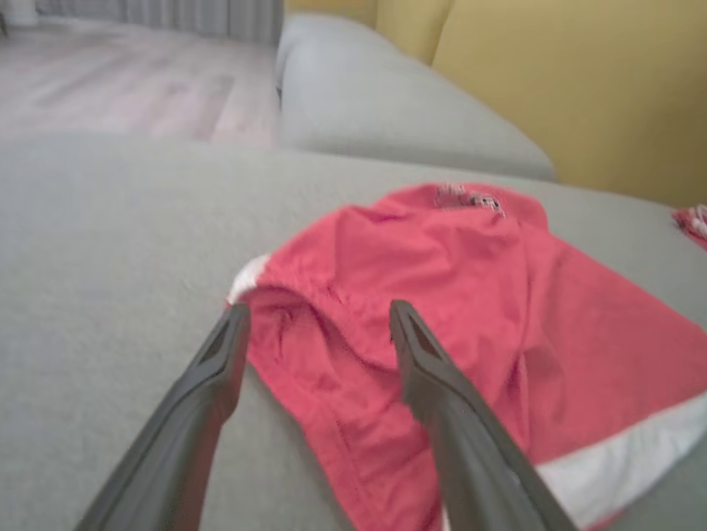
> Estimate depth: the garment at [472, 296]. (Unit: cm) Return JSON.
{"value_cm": 26.3}
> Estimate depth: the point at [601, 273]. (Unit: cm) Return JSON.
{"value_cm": 27.6}
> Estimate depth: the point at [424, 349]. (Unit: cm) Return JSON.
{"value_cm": 9.1}
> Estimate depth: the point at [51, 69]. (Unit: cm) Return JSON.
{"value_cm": 166.0}
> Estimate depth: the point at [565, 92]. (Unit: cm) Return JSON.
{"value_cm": 86.6}
